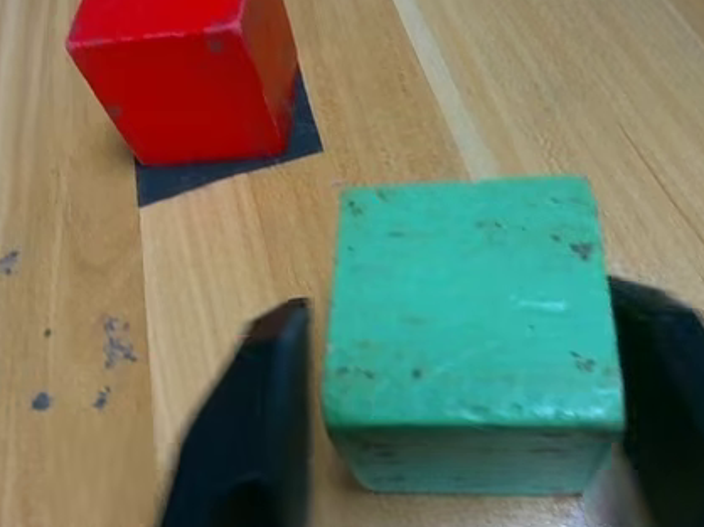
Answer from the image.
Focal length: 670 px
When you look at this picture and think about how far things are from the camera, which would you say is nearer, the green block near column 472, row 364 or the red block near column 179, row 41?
It looks like the green block is nearer.
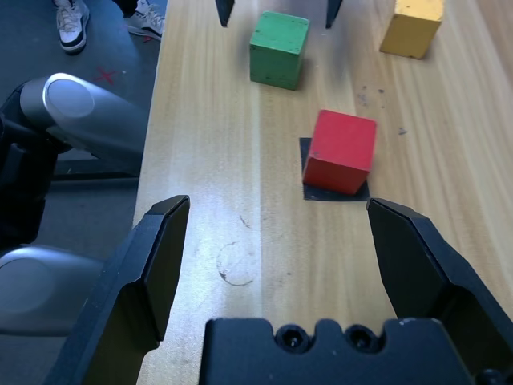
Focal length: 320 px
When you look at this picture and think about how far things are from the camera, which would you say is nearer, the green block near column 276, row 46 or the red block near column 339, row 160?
It looks like the red block is nearer.
